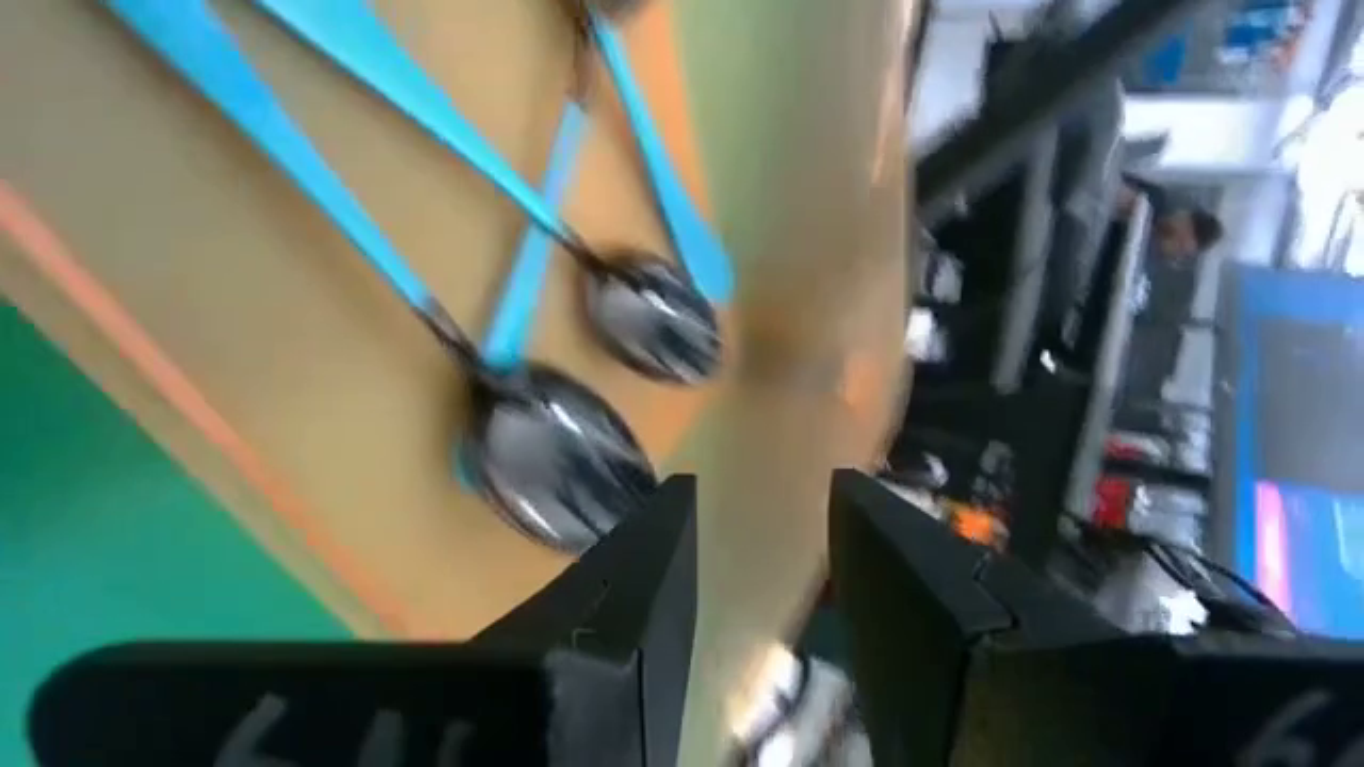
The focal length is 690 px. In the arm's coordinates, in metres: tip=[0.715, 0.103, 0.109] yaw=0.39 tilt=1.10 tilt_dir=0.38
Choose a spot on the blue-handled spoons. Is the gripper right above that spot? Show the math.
Blue-handled spoons: pixel (550, 444)
Where the gripper would land: (375, 407)
Error right in the picture ≈ 0.028 m
Error up in the picture ≈ -0.016 m
Picture right, in the arm's axes = (cos(yaw), sin(yaw)) = (cos(0.39), sin(0.39)) = (0.925, 0.380)
Picture up, in the arm's axes = (-sin(yaw), cos(yaw)) = (-0.380, 0.925)
Move = error right × picture right + error up × picture up = 0.028 × (0.925, 0.380) + (-0.016) × (-0.380, 0.925) = (0.032, -0.004) m
Target = tip + move = (0.715, 0.103) + (0.032, -0.004) = (0.747, 0.099) m
Length of the move = √(0.032² + (-0.004)²) = 0.032 m
Lined up (within 0.02 m)? 0.032 ≥ 0.02, so no
